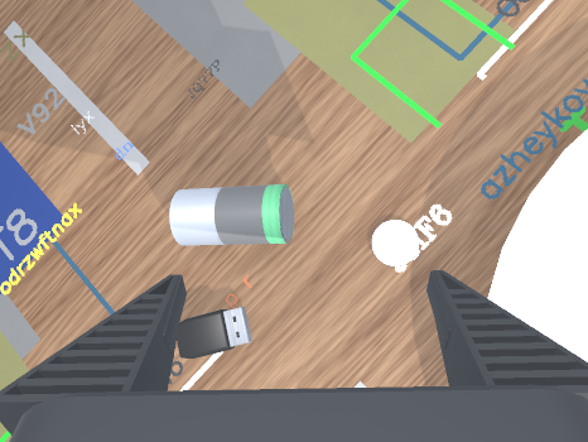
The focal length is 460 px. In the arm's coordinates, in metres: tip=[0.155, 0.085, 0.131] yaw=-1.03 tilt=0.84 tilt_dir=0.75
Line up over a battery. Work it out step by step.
Battery: pixel (232, 215)
Going straight down, the gripper lands at: (338, 283)
Gap right in the picture ~ -0.040 m
Gap up in the picture ~ 0.029 m
Picture right, in the arm's axes = (cos(yaw), sin(yaw)) = (cos(-1.03), sin(-1.03)) = (0.515, -0.857)
Picture up, in the arm's axes = (-sin(yaw), cos(yaw)) = (0.857, 0.515)
Move = gap right * picture right + gap up * picture up = -0.040 * (0.515, -0.857) + 0.029 * (0.857, 0.515) = (0.004, 0.049) m
Goal = tip + move = (0.155, 0.085) + (0.004, 0.049) = (0.159, 0.134) m
Length of the move = sqrt(0.004**2 + 0.049**2) = 0.049 m
Lined up before moving (within 0.02 m)? 0.049 >= 0.02, so no
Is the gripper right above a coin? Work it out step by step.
Coin: pixel (395, 243)
Going straight down, the gripper lands at: (338, 283)
Gap right in the picture ~ 0.026 m
Gap up in the picture ~ 0.017 m
Picture right, in the arm's axes = (cos(yaw), sin(yaw)) = (cos(-1.03), sin(-1.03)) = (0.515, -0.857)
Picture up, in the arm's axes = (-sin(yaw), cos(yaw)) = (0.857, 0.515)
Move = gap right * picture right + gap up * picture up = 0.026 * (0.515, -0.857) + 0.017 * (0.857, 0.515) = (0.028, -0.014) m
Goal = tip + move = (0.155, 0.085) + (0.028, -0.014) = (0.183, 0.071) m
Length of the move = sqrt(0.028**2 + (-0.014)**2) = 0.031 m
Lined up (within 0.02 m)? 0.031 >= 0.02, so no
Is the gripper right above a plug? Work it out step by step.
Plug: pixel (212, 332)
Going straight down, the gripper lands at: (338, 283)
Gap right in the picture ~ -0.056 m
Gap up in the picture ~ -0.021 m
Picture right, in the arm's axes = (cos(yaw), sin(yaw)) = (cos(-1.03), sin(-1.03)) = (0.515, -0.857)
Picture up, in the arm's axes = (-sin(yaw), cos(yaw)) = (0.857, 0.515)
Move = gap right * picture right + gap up * picture up = -0.056 * (0.515, -0.857) + (-0.021) * (0.857, 0.515) = (-0.047, 0.037) m
Goal = tip + move = (0.155, 0.085) + (-0.047, 0.037) = (0.108, 0.122) m
Length of the move = sqrt((-0.047)**2 + 0.037**2) = 0.060 m
Lined up (within 0.02 m)? 0.060 >= 0.02, so no
